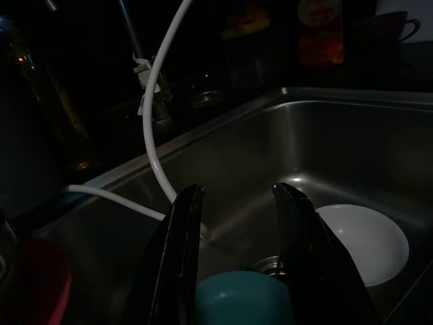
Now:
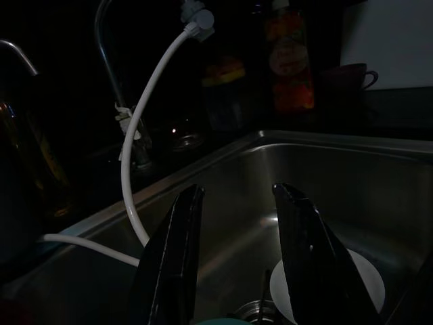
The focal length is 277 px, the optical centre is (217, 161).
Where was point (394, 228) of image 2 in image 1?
[422, 190]
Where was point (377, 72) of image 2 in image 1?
[419, 21]
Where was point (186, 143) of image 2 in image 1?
[206, 99]
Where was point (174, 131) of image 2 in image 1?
[193, 86]
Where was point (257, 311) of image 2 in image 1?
[275, 266]
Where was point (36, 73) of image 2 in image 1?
[55, 9]
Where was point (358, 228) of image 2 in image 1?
[383, 189]
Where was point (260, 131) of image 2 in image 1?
[283, 88]
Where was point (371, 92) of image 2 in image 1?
[406, 45]
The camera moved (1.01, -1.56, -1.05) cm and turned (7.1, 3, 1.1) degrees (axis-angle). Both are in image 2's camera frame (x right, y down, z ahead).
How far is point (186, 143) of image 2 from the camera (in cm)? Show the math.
Match in image 1: (206, 99)
Lens distortion: small
Without the rotation = (206, 99) rotated by (-7.1, -3, -1.1) degrees = (191, 134)
Disparity in y = 134 - 143 = -9 px, too small to triangulate
Depth by eye ≈ 53.9 cm
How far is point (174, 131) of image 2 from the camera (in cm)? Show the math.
Match in image 1: (193, 86)
Lens distortion: small
Without the rotation = (193, 86) rotated by (-7.1, -3, -1.1) degrees = (178, 122)
Disparity in y = 122 - 131 = -9 px, too small to triangulate
Depth by eye ≈ 56.3 cm
